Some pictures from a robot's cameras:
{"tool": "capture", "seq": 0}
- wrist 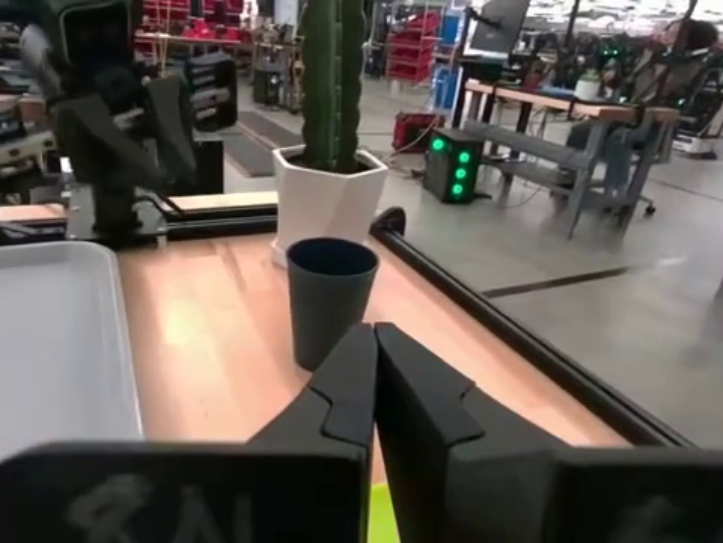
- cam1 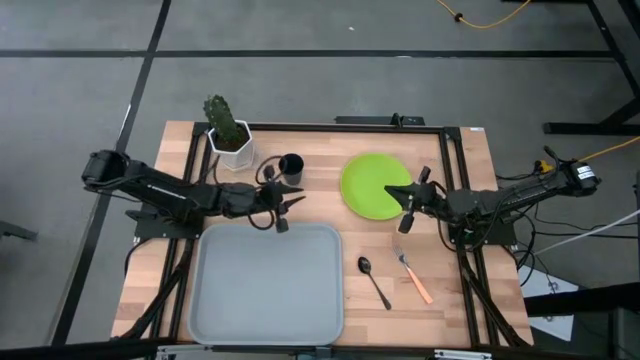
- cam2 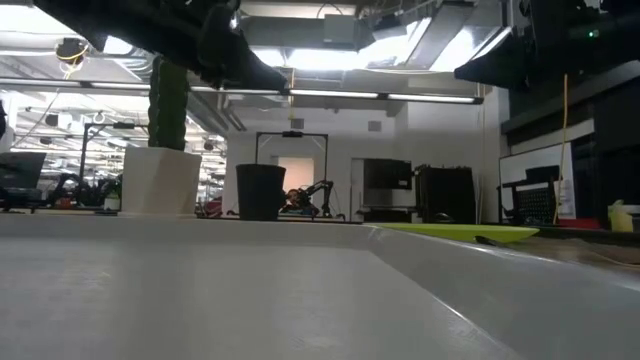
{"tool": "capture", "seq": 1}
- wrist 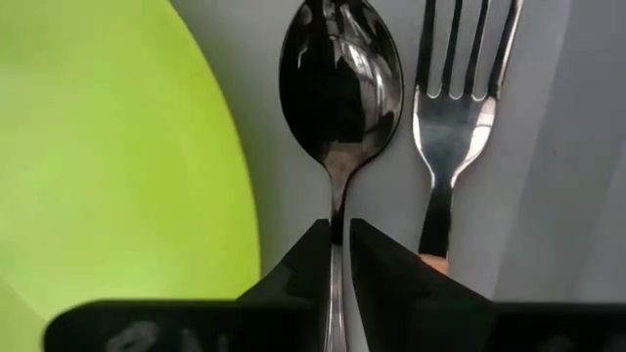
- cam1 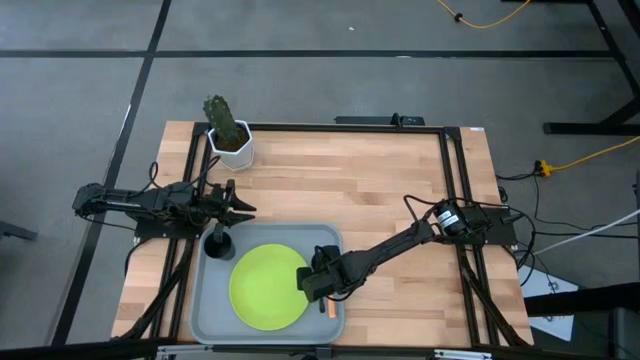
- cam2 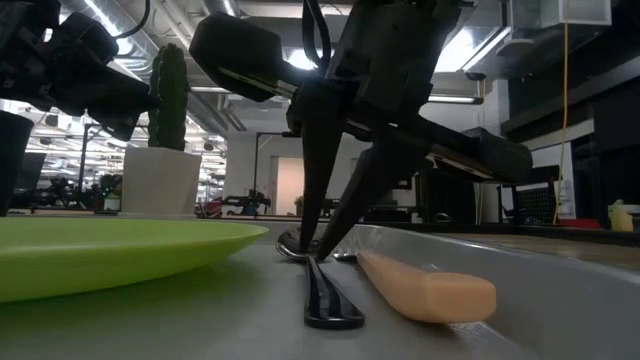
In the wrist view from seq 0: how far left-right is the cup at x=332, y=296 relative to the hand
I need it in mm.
5 mm left.
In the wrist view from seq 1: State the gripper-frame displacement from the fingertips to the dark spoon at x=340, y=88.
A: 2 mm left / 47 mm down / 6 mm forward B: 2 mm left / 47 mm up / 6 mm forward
B
